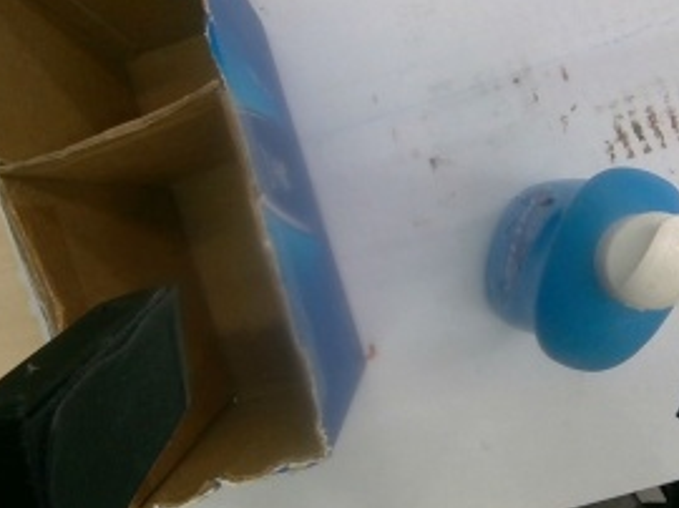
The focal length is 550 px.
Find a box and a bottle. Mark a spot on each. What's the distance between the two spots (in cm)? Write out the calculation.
Box: at (101, 207), depth ≈ 27.9 cm
Bottle: at (594, 262), depth ≈ 19.3 cm
Gap in the image plane ≈ 22.0 cm
Depth gap = 27.9 − 19.3 = 8.6 cm
Straight-line distance = √(gap in the image plane² + depth gap²) = √(22.0² + 8.6²) = 23.6 cm
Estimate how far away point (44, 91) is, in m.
0.262
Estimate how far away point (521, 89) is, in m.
0.362
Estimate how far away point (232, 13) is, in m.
0.261
